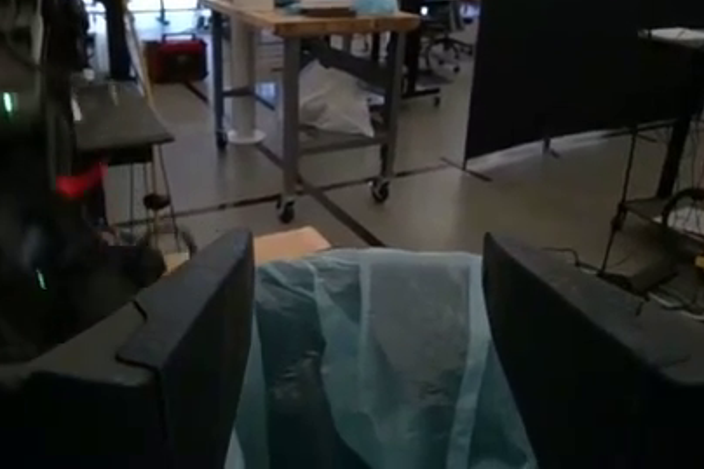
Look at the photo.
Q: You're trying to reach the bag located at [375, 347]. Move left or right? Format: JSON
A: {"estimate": "right"}
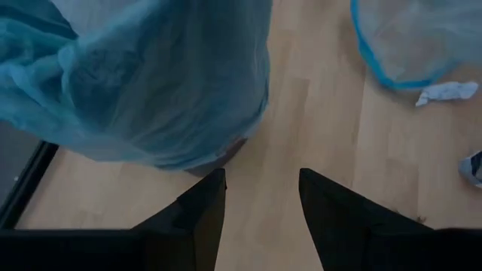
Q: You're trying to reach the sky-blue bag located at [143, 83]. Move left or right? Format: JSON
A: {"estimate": "left"}
